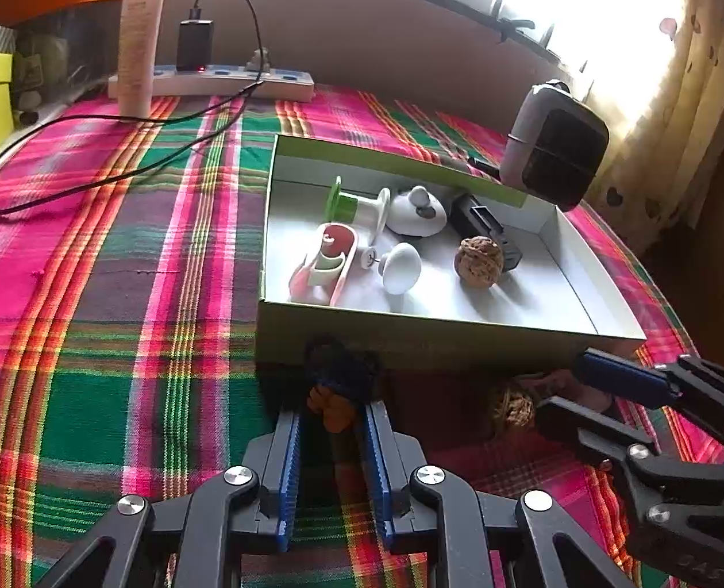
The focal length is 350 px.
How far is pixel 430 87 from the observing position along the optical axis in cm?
56.9

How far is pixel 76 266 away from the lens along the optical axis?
0.136 meters

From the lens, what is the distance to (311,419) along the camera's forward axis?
4.94 inches

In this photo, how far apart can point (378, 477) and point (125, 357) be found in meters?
0.107

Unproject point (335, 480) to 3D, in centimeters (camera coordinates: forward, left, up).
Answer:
(11.1, 0.8, -6.5)

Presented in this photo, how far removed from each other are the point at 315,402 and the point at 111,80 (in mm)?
439

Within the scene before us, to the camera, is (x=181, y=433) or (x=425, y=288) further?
(x=425, y=288)

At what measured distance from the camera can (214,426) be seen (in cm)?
11.1

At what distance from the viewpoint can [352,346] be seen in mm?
131

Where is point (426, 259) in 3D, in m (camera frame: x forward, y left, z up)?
(0.212, -0.039, 0.021)

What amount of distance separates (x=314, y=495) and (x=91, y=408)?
8.8cm

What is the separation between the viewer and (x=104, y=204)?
0.561 feet

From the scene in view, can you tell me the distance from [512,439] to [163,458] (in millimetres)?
146

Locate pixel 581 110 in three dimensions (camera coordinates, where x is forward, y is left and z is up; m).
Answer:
(0.284, -0.233, 0.194)

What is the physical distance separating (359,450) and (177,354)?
0.264ft

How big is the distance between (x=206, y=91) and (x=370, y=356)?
37.3 centimetres

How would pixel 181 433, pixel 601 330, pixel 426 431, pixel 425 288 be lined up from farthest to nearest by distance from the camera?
pixel 601 330 → pixel 425 288 → pixel 426 431 → pixel 181 433

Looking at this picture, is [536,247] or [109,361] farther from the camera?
[536,247]

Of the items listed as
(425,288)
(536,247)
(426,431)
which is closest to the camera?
(426,431)

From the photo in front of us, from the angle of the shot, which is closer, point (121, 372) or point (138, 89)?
point (121, 372)

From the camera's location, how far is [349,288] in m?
0.176

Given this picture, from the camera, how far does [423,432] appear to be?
13.4cm

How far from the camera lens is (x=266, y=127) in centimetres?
29.3
